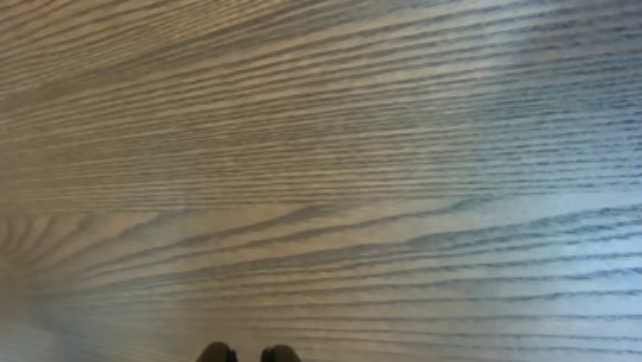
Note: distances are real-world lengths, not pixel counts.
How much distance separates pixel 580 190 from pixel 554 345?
2.93 inches

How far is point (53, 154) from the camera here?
34.1 centimetres

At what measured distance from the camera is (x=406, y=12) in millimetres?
200

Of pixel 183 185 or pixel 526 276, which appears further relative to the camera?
pixel 183 185

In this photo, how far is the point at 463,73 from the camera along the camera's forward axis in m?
0.202

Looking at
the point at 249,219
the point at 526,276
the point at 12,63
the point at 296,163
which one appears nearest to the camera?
the point at 526,276

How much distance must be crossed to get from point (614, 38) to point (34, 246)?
0.406 meters

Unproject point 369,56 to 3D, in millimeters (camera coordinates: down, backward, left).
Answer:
(-48, -214, -18)

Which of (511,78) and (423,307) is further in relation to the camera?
(423,307)

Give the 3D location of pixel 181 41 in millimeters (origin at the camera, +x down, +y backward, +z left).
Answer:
(-65, -250, 65)

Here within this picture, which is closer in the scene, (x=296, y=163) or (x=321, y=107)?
(x=321, y=107)

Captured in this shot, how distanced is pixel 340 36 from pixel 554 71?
0.249 feet

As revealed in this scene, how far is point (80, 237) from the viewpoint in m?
0.375

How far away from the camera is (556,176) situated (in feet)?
0.677

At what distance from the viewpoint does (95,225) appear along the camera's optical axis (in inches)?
14.12

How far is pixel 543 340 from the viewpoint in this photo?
242 millimetres

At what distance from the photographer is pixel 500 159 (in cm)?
21.2

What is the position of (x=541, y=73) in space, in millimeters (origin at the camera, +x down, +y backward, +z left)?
(-36, -191, -72)

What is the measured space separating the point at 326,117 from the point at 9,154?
26.1 cm

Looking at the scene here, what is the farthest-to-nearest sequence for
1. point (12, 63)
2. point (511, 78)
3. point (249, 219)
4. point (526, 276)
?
point (12, 63) → point (249, 219) → point (526, 276) → point (511, 78)

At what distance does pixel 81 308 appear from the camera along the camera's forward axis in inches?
16.75

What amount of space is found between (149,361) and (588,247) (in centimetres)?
32.4

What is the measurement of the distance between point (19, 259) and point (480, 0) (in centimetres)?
41.7
